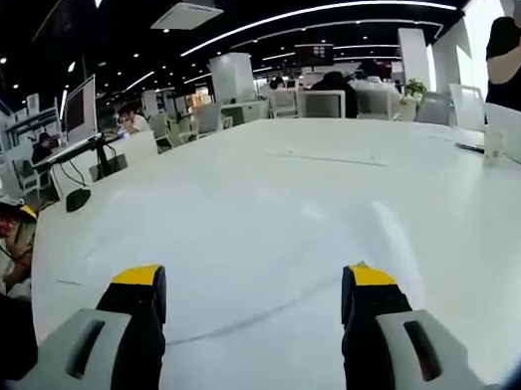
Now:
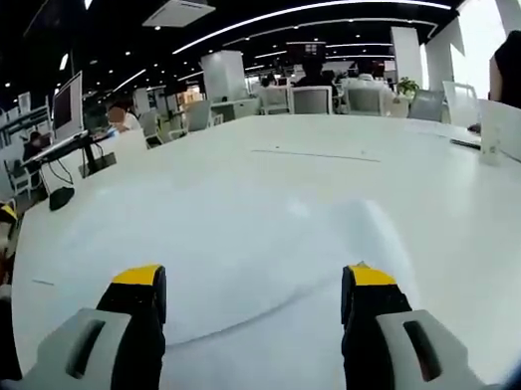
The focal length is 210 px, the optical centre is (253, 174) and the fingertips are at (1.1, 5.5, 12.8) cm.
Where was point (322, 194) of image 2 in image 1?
[333, 197]
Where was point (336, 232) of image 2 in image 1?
[346, 233]
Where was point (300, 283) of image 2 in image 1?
[306, 284]
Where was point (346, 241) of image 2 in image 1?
[356, 243]
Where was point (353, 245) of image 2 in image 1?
[363, 245]
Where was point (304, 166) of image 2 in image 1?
[315, 170]
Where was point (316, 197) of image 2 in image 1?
[327, 200]
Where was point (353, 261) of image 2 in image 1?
[355, 261]
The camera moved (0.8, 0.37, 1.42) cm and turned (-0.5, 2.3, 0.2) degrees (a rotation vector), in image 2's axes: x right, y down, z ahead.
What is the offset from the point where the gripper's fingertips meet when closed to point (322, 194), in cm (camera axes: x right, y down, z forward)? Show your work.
Match in image 1: (333, 197)
Lens distortion: small
Corrected for the turn = (333, 197) rotated by (0.5, -2.3, -0.2) degrees = (323, 195)
Disparity in x = 323 − 322 = 1 px, too small to triangulate
Estimated depth ≈ 27.0 cm
Right of the camera ≈ 9.3 cm
Down from the camera ≈ 2.7 cm
Offset = (right, down, depth) − fingertips = (9.3, 2.7, 27.0) − (1.1, 5.5, 12.8) = (8.2, -2.8, 14.2) cm
If I closed now, would that point be between the fingertips? no
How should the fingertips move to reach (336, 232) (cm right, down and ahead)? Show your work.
Match in image 1: (346, 233)
Lens distortion: too large to triangulate
Estimated depth ≈ 19.5 cm
Right of the camera ≈ 8.4 cm
Down from the camera ≈ 5.9 cm
Offset = (right, down, depth) − fingertips = (8.4, 5.9, 19.5) − (1.1, 5.5, 12.8) = (7.3, 0.4, 6.7) cm
If I closed now, would that point be between the fingertips? no
